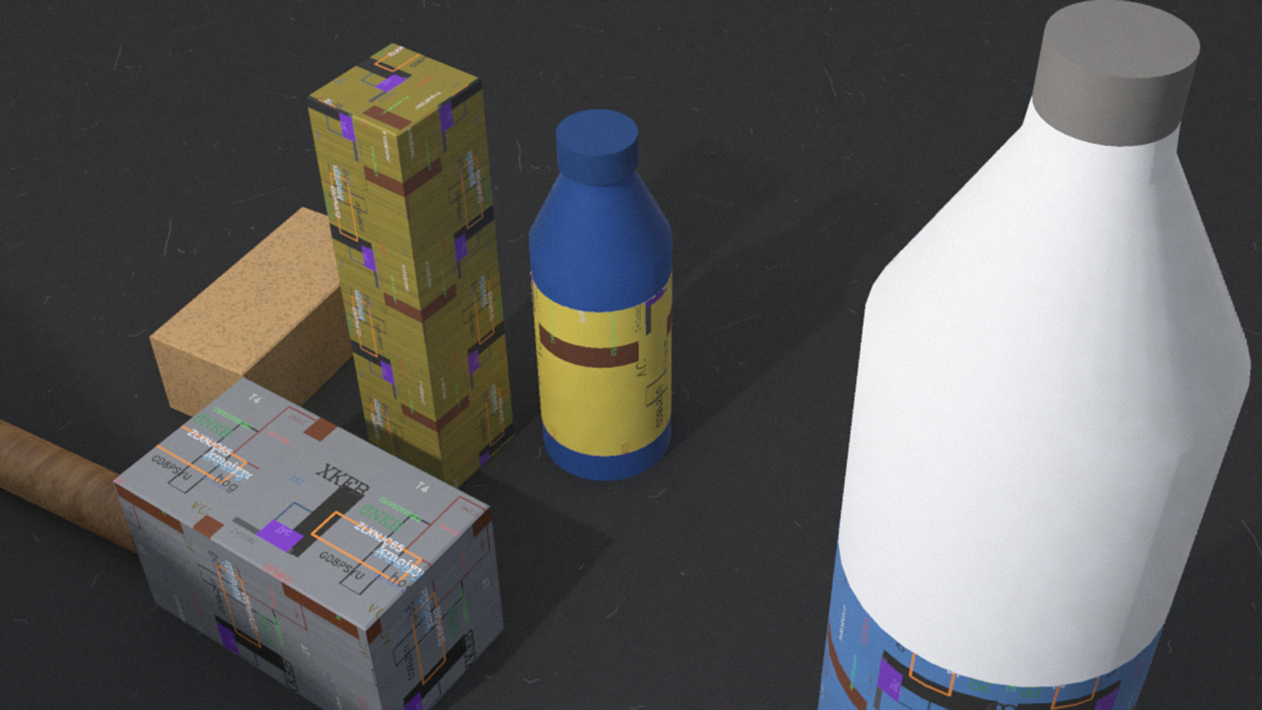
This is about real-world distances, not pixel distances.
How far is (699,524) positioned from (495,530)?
0.273 feet

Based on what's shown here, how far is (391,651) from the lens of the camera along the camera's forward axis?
1.698ft

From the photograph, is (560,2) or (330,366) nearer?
(330,366)

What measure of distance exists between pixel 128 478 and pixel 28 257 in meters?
0.259

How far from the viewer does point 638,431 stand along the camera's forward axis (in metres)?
0.627

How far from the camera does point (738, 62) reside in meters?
0.885

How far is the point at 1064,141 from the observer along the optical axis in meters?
0.308

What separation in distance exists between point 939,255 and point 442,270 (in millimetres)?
268

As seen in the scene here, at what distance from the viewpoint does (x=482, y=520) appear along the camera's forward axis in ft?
1.761

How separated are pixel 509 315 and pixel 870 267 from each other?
0.580 ft

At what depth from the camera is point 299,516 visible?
534 millimetres

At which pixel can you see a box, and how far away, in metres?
(315, 553), 0.521 metres

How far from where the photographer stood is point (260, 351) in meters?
0.640

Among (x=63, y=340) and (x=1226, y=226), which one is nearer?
(x=63, y=340)

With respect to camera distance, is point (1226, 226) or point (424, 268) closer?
point (424, 268)

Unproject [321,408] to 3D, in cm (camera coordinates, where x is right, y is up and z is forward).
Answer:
(-13.7, -2.4, 67.6)

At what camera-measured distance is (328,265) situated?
682mm

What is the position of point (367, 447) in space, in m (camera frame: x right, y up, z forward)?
(-0.096, -0.034, 0.559)
